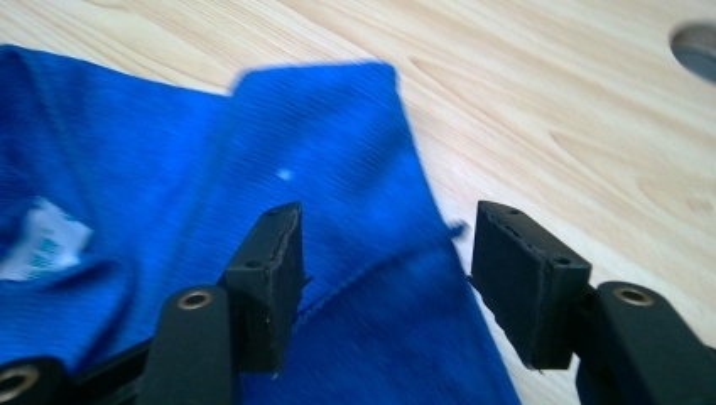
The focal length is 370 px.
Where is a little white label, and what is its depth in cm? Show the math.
Location: (43, 253)
Endpoints: (29, 279), (65, 215)
Size in the image = √((65 − 29)² + (279 − 215)²) = 73 px
Physical size ≈ 2.6 cm
Distance from the camera = focal length × physical size / size in the image = 370 × 2.6 / 73 = 13.2 cm
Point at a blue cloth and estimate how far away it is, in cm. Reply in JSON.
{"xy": [162, 161], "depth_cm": 15.6}
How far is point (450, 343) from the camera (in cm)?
10.0
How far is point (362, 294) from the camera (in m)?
0.102
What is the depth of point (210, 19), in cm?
20.2
